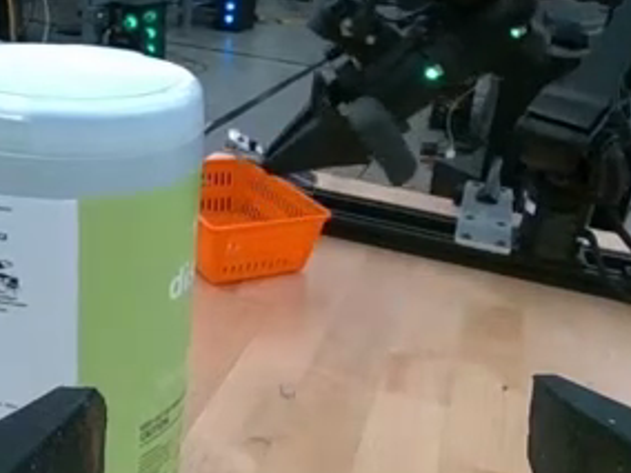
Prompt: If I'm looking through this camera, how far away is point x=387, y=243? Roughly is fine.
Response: The camera is 69 centimetres from point x=387, y=243.

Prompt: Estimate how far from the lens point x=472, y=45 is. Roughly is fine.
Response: I'd estimate 50 centimetres.

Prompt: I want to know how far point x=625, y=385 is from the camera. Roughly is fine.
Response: 52 centimetres, roughly.

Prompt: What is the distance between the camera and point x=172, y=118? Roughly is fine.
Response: I'd say 24 centimetres.

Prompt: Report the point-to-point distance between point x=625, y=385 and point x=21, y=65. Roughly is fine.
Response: My estimate is 45 centimetres.

